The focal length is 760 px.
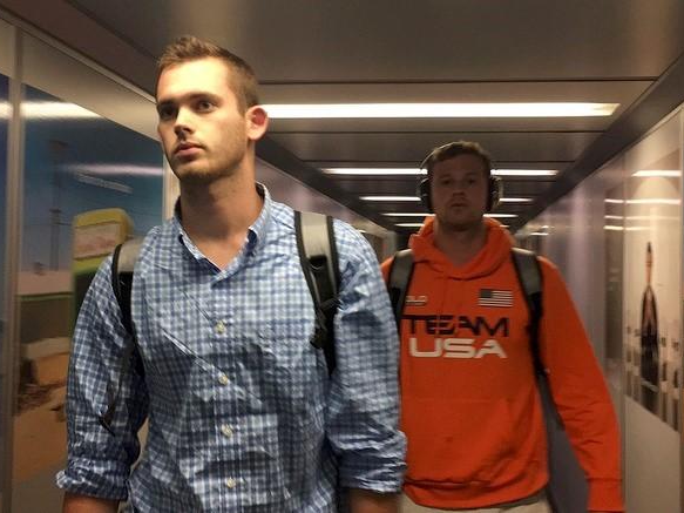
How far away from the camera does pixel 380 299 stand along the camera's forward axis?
153cm

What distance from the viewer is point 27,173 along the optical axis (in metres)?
2.21

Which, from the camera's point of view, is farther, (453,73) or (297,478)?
(453,73)

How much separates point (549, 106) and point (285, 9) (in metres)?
1.82

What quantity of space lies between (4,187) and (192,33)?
0.88m

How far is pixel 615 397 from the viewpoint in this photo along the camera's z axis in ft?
15.3

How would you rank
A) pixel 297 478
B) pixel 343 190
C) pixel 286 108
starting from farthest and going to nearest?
pixel 343 190 > pixel 286 108 > pixel 297 478

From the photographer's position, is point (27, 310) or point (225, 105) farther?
point (27, 310)

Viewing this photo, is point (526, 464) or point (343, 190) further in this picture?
point (343, 190)

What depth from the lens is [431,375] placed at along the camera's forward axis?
2.13 metres

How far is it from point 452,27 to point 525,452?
1.34 metres

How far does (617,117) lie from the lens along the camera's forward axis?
13.0 ft

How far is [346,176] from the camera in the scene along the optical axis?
672cm

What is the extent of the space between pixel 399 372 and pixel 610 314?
3076mm

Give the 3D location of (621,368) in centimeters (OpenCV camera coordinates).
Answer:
(163, 65, 441)

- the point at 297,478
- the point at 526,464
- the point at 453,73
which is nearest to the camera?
the point at 297,478

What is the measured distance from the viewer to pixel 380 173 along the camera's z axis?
647 cm

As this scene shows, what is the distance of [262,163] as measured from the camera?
16.3 ft

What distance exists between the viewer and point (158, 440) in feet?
4.83

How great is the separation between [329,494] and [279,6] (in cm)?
148

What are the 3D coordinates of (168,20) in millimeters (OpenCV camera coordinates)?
(-565, -768, 2462)

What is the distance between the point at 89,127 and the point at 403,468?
5.64 feet

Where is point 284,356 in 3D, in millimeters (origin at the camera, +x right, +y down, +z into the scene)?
(-108, 187, 1418)
